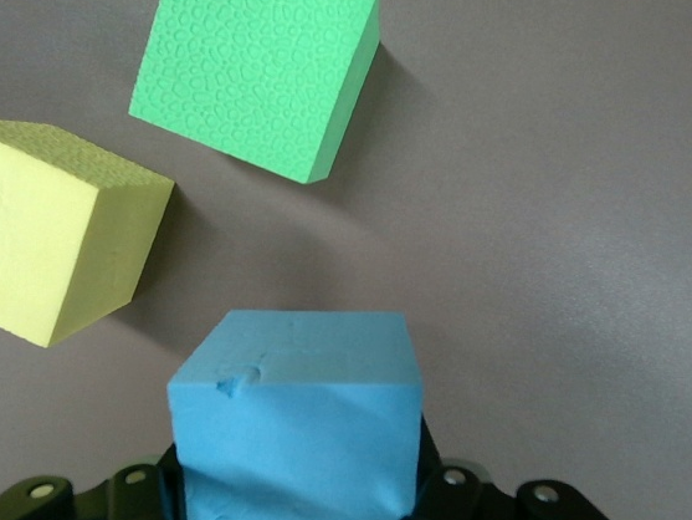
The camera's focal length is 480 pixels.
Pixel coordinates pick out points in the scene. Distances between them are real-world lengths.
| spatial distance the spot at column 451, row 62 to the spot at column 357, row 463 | 0.157 metres. |
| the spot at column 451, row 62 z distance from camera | 0.195 metres. |
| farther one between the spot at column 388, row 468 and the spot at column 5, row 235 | The spot at column 5, row 235. |
